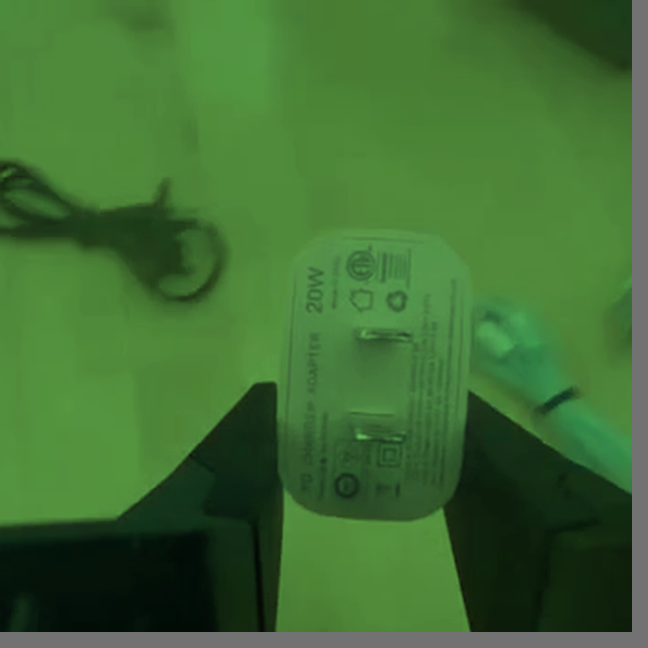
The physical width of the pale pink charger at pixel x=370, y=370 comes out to 0.03 m.
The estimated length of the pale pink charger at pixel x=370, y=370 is 0.04 m.
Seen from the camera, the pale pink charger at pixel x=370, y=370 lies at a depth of 0.09 m.
